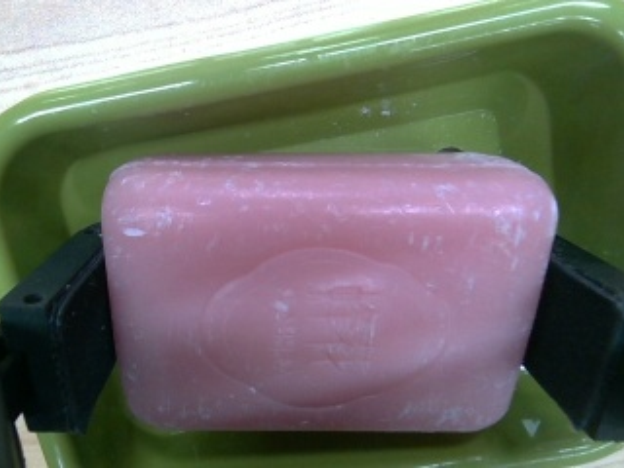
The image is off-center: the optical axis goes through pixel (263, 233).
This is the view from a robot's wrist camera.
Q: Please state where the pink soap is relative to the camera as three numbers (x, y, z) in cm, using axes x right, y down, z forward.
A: (1.0, 0.7, 6.9)
